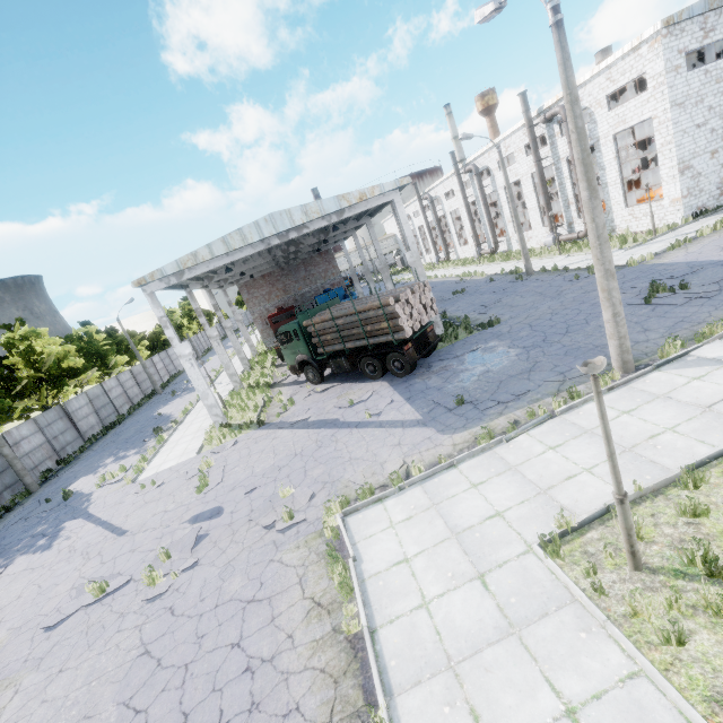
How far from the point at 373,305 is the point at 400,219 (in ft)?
21.3

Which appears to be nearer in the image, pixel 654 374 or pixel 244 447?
pixel 654 374

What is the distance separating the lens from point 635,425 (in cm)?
796

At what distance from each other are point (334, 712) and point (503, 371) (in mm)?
10683

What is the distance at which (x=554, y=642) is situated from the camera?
4.77 m

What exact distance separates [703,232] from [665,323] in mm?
12497

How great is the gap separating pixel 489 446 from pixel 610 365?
4.83m

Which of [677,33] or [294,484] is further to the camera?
[677,33]

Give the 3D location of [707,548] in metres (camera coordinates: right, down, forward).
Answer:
(4.66, 2.52, 4.87)

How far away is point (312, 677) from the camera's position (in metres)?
5.51

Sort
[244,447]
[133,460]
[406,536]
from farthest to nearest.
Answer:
[133,460] > [244,447] > [406,536]

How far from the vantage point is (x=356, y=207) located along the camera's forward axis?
1825cm

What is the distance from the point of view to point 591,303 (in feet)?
52.7

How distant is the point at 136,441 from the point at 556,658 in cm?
2575

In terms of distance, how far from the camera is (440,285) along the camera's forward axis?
37.7 m

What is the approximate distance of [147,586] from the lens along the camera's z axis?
9.05 m

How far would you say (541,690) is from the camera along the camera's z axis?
14.3 ft

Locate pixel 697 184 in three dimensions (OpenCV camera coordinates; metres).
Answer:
(21.28, -11.19, 22.89)

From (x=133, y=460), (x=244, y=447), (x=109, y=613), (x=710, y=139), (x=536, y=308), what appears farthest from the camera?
(x=710, y=139)

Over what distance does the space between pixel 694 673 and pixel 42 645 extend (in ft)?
40.8

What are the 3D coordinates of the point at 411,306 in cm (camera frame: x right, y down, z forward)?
(215, -234, 1545)

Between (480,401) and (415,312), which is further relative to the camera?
(415,312)

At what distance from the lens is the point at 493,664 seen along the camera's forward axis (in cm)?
479
